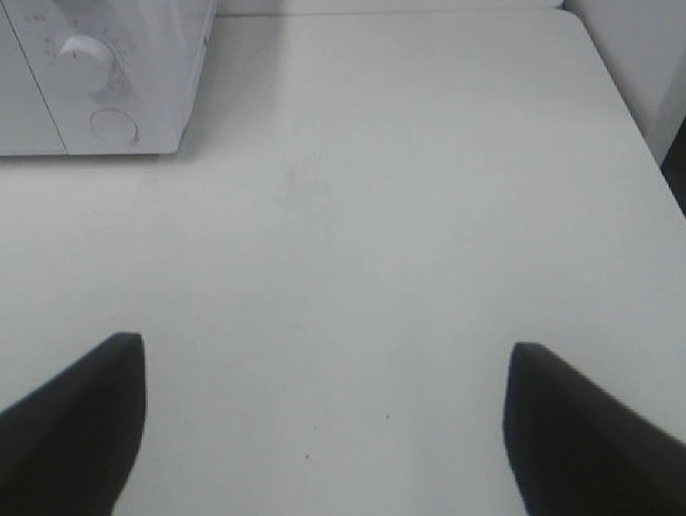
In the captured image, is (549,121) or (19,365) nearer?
(19,365)

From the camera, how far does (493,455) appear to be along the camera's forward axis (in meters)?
0.372

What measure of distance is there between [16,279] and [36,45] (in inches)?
6.67

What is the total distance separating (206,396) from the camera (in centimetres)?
39.9

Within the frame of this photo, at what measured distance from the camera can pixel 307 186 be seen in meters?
0.513

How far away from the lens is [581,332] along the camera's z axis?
422 millimetres

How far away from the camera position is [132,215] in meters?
0.498

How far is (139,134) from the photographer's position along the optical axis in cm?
50.6

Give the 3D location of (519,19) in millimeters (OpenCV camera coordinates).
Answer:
(188, -254, 659)

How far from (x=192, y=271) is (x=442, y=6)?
16.65 inches

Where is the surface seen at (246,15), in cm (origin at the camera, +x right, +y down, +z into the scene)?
(-10.7, -26.8, 67.9)

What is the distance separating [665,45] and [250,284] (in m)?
0.396

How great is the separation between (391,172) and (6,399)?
0.322 meters

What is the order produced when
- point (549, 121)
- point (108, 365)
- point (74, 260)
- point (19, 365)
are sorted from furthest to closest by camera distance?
point (549, 121) → point (74, 260) → point (19, 365) → point (108, 365)

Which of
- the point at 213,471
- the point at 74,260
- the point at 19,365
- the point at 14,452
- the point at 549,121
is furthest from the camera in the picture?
the point at 549,121

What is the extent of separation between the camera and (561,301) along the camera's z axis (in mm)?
437

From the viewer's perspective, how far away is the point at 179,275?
45.8 centimetres

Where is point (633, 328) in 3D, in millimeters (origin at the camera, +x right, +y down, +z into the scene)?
(191, 46, 424)

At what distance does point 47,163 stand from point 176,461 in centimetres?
30.3

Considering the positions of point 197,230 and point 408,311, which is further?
point 197,230

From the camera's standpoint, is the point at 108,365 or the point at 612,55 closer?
the point at 108,365

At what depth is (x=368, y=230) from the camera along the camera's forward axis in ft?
1.580

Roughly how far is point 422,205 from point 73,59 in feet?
0.910
